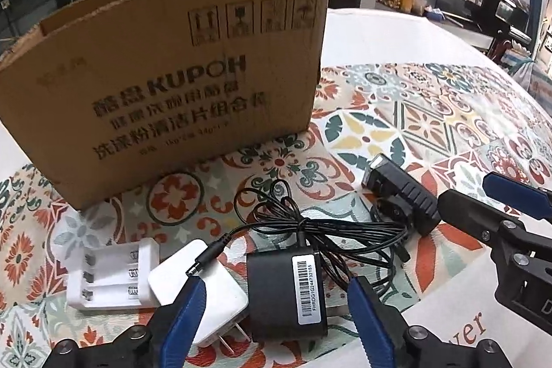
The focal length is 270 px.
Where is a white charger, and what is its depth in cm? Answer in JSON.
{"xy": [227, 300], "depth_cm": 13.8}
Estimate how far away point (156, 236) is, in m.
0.183
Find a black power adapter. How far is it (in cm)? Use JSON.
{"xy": [284, 280], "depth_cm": 13.7}
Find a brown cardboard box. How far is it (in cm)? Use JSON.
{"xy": [169, 69], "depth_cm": 13.3}
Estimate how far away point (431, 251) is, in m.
0.179
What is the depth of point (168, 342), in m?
0.071
